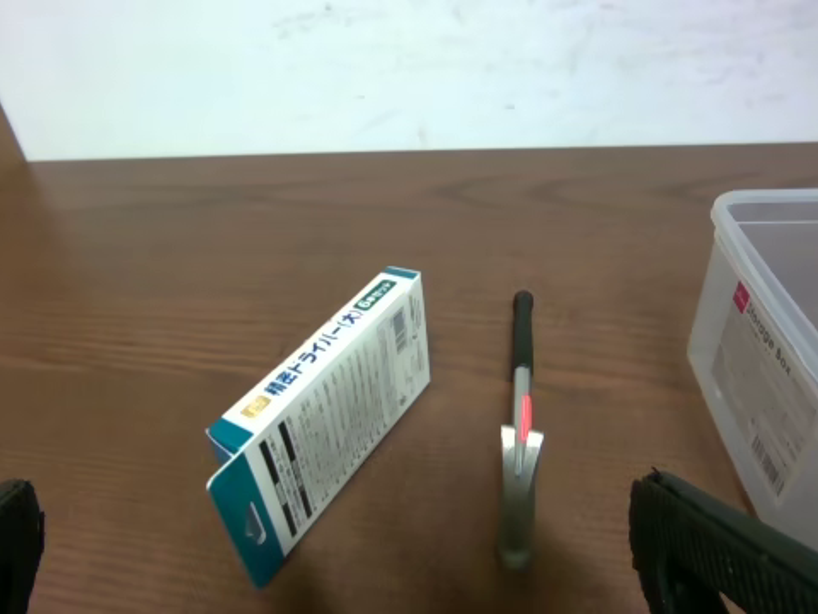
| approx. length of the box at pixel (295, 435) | 14.5 centimetres |
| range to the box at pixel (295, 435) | 23.0 centimetres |
